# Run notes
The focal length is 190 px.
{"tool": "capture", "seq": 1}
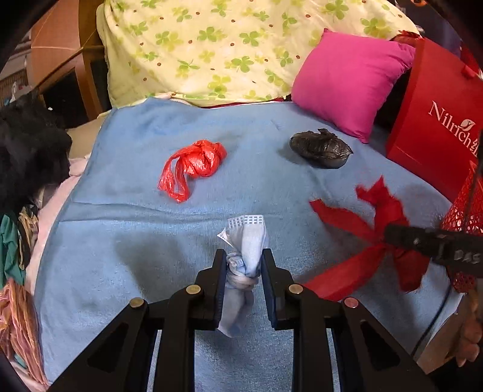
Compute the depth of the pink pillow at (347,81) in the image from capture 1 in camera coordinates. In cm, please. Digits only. 33.0
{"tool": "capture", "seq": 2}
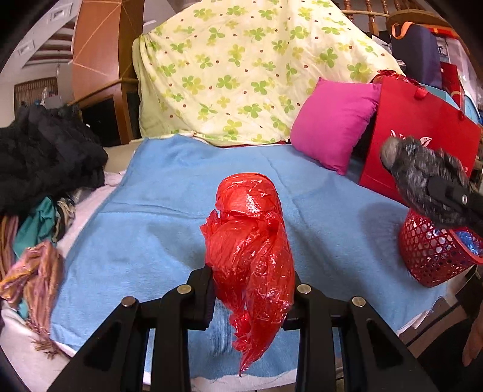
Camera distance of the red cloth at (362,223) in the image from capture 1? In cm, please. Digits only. 18.5
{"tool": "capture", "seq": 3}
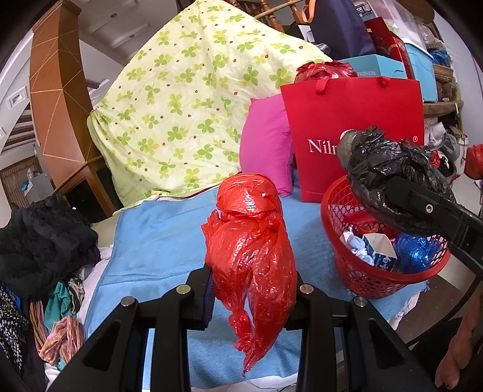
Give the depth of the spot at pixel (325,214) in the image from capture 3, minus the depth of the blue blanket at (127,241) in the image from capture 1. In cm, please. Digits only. 3.2
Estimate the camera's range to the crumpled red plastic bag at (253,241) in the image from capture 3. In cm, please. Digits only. 8.0
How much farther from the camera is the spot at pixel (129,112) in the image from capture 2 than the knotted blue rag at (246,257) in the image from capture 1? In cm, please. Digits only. 70.9
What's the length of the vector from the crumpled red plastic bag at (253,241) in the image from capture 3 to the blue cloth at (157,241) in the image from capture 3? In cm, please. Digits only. 61.4
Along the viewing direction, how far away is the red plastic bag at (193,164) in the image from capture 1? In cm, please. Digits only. 26.7
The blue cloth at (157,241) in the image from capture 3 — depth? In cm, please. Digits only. 60.4
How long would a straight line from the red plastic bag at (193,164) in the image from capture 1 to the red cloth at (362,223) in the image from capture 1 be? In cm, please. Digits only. 24.5
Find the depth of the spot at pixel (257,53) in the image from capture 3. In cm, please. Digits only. 62.0
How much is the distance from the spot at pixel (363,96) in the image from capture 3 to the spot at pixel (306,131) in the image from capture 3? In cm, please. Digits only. 16.3
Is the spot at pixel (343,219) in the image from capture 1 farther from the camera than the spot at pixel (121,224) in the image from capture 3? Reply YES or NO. NO
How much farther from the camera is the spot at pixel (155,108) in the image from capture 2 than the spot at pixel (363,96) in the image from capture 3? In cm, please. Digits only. 66.3
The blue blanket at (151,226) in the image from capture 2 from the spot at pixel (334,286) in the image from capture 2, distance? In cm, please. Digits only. 35.2
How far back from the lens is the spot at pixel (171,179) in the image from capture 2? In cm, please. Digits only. 54.3
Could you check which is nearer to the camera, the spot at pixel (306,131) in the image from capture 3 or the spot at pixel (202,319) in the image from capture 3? spot at pixel (202,319) in the image from capture 3
